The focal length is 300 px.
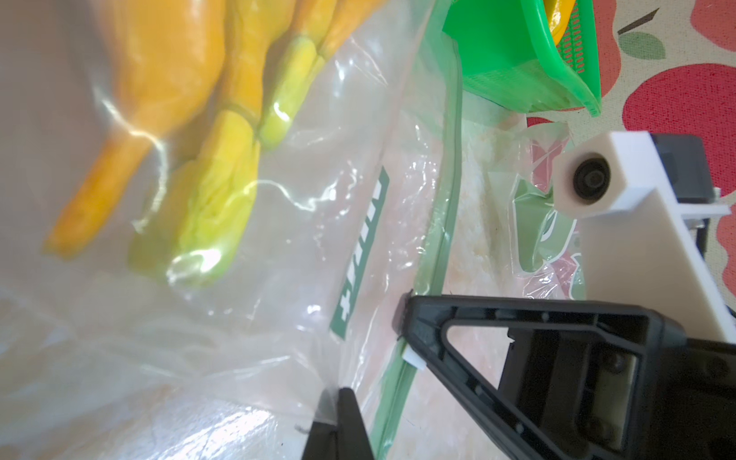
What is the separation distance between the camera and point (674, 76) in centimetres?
46.9

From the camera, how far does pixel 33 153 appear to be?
0.081 metres

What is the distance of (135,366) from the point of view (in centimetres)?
10.0

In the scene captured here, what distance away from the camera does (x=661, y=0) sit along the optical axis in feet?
1.531

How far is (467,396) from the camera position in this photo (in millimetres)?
106

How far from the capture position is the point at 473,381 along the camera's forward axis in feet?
0.356

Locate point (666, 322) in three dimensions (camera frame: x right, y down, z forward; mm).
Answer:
(95, 28, 106)

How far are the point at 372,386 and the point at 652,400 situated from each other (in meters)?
0.136

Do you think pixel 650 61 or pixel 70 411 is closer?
pixel 70 411

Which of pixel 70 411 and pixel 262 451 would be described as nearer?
pixel 70 411

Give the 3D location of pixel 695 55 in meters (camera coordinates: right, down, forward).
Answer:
(0.440, -0.222, 0.455)

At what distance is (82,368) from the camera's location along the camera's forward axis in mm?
89

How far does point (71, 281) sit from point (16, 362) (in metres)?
0.024

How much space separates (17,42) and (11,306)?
0.073m

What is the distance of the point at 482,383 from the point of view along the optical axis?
0.353 feet

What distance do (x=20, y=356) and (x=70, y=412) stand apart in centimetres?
2.2

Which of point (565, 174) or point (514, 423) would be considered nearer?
point (514, 423)
